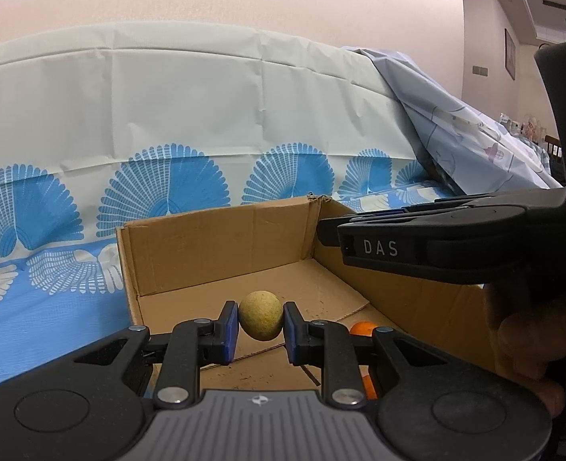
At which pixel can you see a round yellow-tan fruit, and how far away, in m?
(260, 314), 0.135 m

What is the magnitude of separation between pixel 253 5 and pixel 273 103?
0.352 meters

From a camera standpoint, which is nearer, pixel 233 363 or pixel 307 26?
pixel 233 363

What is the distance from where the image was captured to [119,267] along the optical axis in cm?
41.3

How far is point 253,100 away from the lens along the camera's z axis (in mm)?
602

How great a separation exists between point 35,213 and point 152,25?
418mm

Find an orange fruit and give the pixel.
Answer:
(364, 328)

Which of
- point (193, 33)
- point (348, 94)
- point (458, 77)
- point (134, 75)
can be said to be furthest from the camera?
point (458, 77)

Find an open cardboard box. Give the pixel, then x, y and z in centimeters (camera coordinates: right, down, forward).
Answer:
(222, 245), at (-7.7, 1.9, 37.1)

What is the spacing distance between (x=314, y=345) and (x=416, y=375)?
4.1 centimetres

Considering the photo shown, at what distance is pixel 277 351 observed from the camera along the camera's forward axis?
0.299 m

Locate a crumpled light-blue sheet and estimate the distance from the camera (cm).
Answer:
(469, 137), 80.3 cm

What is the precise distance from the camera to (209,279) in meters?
0.384

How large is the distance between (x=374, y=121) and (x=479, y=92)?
7.910ft

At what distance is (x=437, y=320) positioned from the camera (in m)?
0.279

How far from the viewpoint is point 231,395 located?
0.059 meters

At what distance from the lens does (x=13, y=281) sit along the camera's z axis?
1.120 ft

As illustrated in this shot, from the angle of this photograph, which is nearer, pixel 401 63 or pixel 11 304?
pixel 11 304

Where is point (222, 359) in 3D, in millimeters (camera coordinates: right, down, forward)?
(-21, 45, 96)

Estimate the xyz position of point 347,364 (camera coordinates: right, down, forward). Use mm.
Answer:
(18, 37, 74)

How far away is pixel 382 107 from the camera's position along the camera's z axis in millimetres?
862
